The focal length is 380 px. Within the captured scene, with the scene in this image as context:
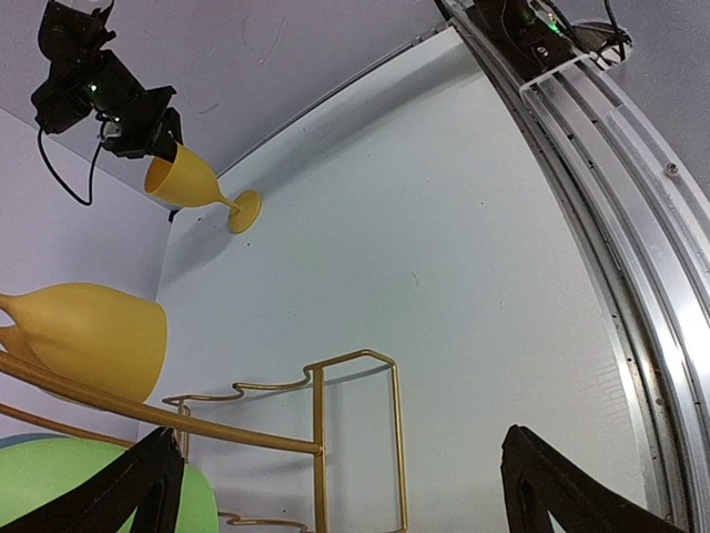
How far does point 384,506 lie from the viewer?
0.270 metres

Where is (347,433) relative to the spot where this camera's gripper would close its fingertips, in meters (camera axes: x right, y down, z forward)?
(0.003, 0.107, 0.231)

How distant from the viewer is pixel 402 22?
0.539 metres

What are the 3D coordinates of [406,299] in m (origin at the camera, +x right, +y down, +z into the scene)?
(0.058, 0.037, 0.349)

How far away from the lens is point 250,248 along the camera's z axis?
0.550 meters

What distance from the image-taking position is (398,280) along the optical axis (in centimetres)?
36.4

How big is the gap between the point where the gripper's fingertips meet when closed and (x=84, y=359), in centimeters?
20.5

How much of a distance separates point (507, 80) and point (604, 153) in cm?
16.2

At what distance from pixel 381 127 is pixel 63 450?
47.8 cm

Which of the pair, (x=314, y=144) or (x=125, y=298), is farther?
(x=314, y=144)

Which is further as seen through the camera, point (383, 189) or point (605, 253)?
point (383, 189)

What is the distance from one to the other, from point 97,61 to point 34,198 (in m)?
0.443

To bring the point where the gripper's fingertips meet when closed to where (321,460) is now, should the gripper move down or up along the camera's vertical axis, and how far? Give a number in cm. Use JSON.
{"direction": "down", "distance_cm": 11.0}

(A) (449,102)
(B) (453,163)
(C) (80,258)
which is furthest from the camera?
(C) (80,258)

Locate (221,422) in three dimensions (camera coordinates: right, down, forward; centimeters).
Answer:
(-15.8, 20.8, 43.7)

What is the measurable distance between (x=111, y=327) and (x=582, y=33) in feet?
1.747

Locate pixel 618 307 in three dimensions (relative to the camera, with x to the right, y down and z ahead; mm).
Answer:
(203, 35, 228)

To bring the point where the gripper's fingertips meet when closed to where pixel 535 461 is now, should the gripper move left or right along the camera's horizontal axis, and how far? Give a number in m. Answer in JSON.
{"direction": "right", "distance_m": 0.046}

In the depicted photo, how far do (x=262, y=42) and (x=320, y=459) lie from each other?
60.5 centimetres

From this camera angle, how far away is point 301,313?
16.83 inches

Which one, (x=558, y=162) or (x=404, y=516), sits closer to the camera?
(x=404, y=516)

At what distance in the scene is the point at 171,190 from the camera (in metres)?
0.471

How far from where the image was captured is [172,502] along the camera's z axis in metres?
0.082

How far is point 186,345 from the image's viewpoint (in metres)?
0.559

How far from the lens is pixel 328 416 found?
34.5cm

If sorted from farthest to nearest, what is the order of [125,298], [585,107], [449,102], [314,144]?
[314,144] → [449,102] → [585,107] → [125,298]

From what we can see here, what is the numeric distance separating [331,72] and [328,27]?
0.089 meters
